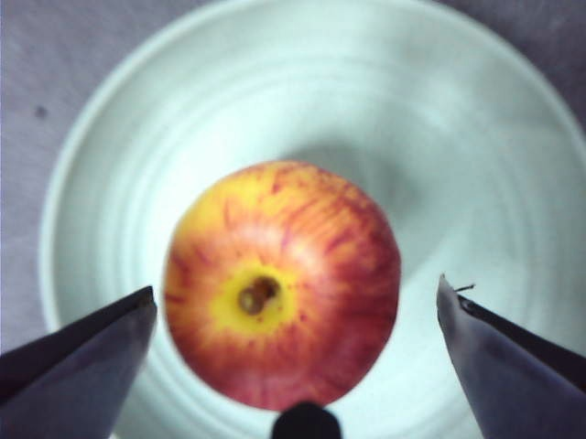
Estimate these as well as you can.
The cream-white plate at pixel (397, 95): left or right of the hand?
right
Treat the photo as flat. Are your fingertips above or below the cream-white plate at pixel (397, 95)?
below
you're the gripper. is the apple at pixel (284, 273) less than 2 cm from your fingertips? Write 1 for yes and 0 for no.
0
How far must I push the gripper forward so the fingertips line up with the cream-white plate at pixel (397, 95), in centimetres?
5.0
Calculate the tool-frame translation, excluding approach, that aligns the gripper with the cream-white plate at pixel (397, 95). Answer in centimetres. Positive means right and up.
3.8, 5.9
